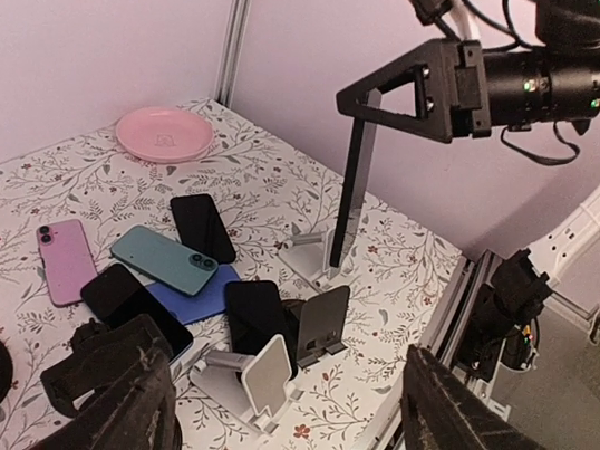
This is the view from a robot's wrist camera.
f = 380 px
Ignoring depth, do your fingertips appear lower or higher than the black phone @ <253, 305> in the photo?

Lower

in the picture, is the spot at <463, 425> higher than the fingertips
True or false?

False

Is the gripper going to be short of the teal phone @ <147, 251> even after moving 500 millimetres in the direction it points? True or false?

False

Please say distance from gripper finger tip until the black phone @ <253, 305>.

388 millimetres

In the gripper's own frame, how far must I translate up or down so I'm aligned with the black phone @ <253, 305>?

259 millimetres down

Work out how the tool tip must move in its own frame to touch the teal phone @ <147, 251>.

192 millimetres left, 218 millimetres down, 339 millimetres forward

